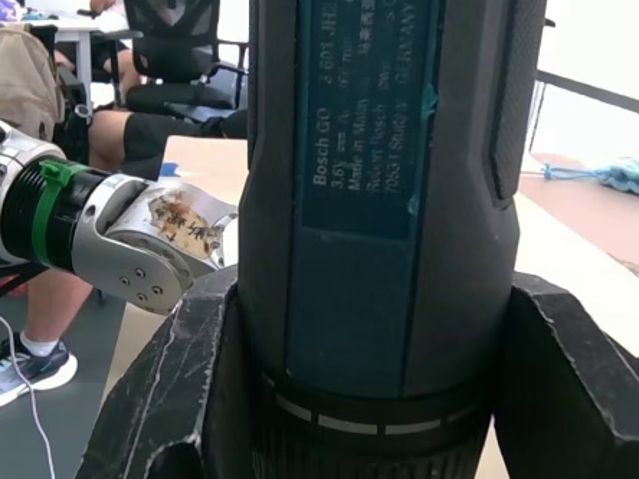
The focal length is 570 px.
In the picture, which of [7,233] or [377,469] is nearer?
[377,469]

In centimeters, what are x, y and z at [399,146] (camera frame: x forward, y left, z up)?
(6.1, -0.9, 1.0)

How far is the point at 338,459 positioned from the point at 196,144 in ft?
2.125

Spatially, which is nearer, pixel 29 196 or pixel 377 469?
pixel 377 469

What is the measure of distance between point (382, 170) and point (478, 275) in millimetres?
18

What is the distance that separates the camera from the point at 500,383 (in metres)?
0.080

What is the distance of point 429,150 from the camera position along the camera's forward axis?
0.200 ft

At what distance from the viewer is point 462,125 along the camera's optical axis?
0.198 feet

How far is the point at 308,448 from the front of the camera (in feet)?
0.255

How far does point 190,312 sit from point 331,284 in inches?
0.78

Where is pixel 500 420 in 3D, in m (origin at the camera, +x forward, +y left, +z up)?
(0.082, -0.026, -0.026)

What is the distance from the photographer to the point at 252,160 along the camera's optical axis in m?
0.068

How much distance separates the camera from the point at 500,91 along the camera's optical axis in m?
0.061

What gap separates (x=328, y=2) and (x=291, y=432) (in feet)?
0.182

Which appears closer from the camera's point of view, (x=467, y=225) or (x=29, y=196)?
(x=467, y=225)

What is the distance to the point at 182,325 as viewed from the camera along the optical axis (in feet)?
0.236

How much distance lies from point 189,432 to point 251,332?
2.0 centimetres

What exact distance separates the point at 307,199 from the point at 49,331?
4.309 ft

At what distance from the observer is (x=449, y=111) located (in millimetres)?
60

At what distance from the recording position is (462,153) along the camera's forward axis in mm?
61

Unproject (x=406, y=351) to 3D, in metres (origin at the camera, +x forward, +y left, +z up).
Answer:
(0.070, -0.011, -0.014)
